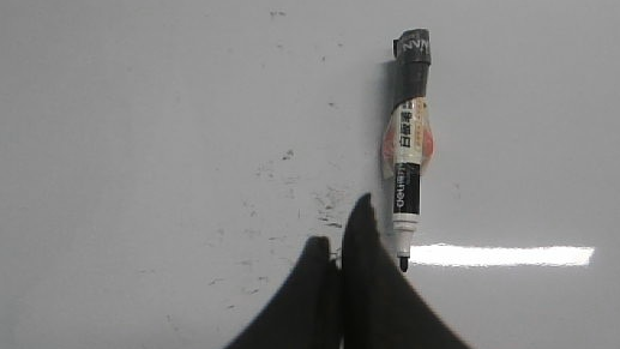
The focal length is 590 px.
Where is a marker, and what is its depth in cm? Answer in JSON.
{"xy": [408, 143], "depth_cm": 32.6}
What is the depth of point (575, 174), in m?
0.346
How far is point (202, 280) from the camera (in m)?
0.333
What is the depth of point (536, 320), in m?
0.326
